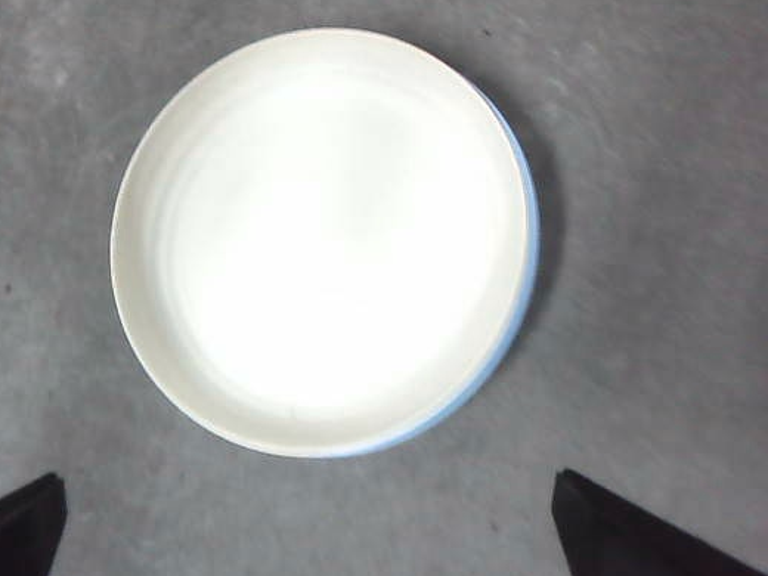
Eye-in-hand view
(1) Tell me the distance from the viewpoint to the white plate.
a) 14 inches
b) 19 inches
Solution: a) 14 inches
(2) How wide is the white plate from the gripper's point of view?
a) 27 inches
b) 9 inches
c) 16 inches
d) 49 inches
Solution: b) 9 inches
